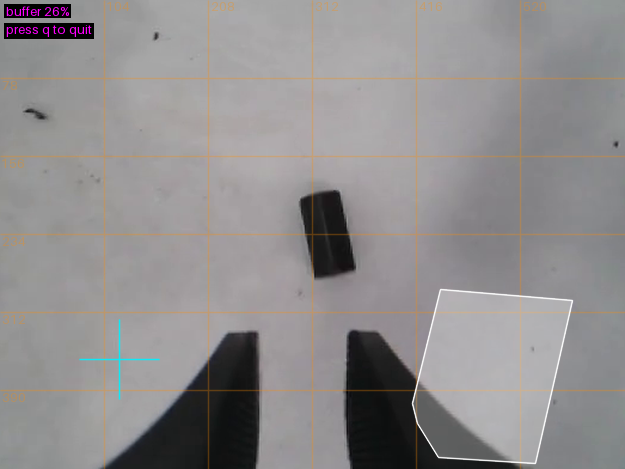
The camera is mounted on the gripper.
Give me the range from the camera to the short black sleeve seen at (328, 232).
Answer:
Roughly 0.238 m.
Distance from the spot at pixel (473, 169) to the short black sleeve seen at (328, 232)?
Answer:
I get 0.072 m.
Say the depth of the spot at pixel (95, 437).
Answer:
I'd say 0.225 m.
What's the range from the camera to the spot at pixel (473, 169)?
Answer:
I'd say 0.258 m.
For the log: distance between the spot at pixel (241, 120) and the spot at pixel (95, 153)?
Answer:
I get 0.060 m.
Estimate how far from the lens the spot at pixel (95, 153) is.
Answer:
Close to 0.234 m.
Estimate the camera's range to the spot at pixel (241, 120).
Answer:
The depth is 0.244 m.
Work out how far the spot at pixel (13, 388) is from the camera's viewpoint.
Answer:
I'd say 0.222 m.
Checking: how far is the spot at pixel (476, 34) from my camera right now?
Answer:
It's 0.263 m away.
